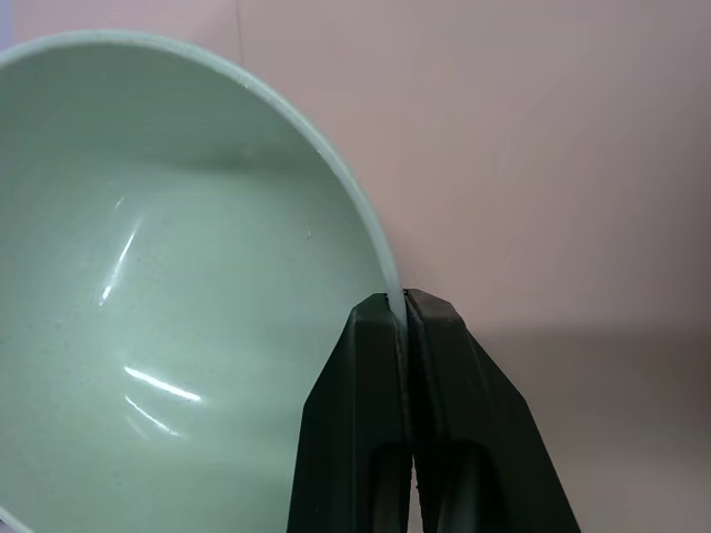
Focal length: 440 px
- Estimate the true distance between the surface at [50, 239] and the surface at [407, 375]. (in cm) Digits only.
= 12.3
- I want to know how far the surface at [234, 482] is from the surface at [382, 339]. (in cm) Digits only.
= 9.7
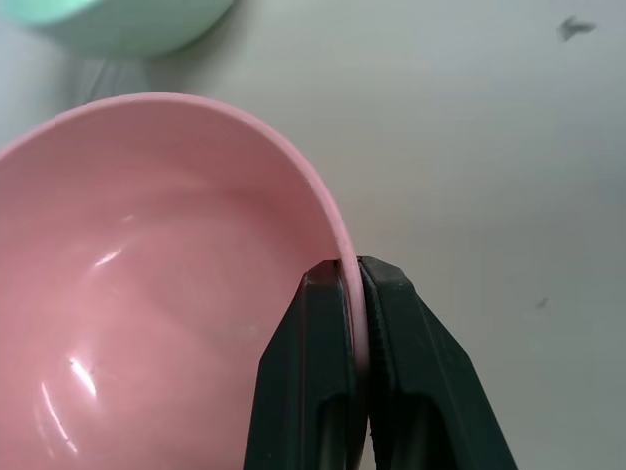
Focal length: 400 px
- Estimate the true distance between the surface at [65, 402] and the surface at [216, 261]. (in cm) Digits only.
= 7.3
- I want to know how far the surface at [388, 40] is from the surface at [106, 451]. (in cm) Digits only.
= 17.8
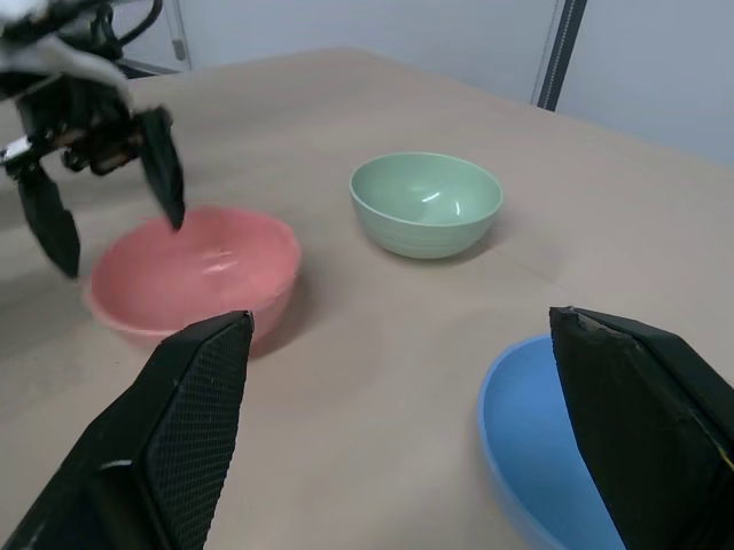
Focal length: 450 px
- Estimate the true distance between the surface at [520, 285] and the surface at [489, 458]. (in cm) Digits only.
= 20.7
- I want to know how far the surface at [203, 456] is from the surface at [436, 190]. (in cm) Digits only.
= 40.0
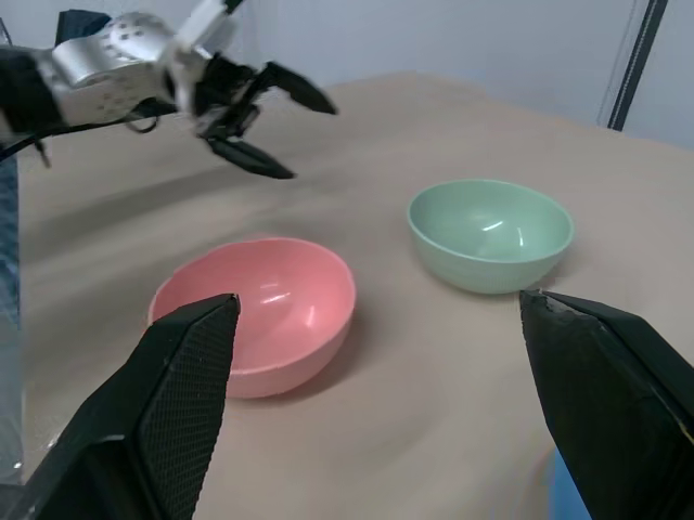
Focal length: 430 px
- Estimate the true distance between the surface at [319, 202] and the surface at [198, 338]. (in cm) Digits only.
= 39.9
- I want to know how far the surface at [170, 257] is from the surface at [234, 297]. (in cm) Digits only.
= 32.6
